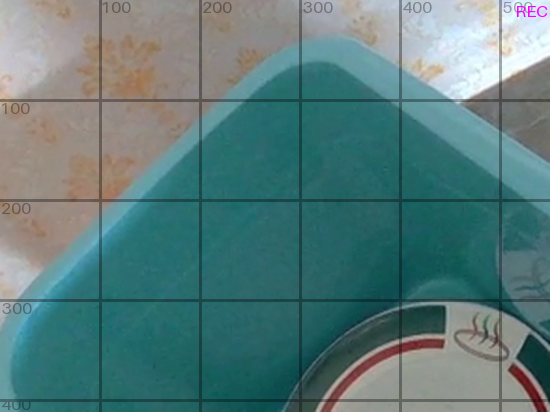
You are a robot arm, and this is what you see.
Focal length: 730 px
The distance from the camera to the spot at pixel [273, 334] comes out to 42.2 cm.
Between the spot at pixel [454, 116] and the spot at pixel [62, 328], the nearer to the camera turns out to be the spot at pixel [454, 116].
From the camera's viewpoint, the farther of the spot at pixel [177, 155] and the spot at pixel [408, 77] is the spot at pixel [177, 155].
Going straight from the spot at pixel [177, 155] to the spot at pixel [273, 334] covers 13.1 cm.
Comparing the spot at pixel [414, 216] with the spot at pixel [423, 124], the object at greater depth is the spot at pixel [414, 216].
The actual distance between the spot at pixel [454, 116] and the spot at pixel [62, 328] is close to 20.8 cm.
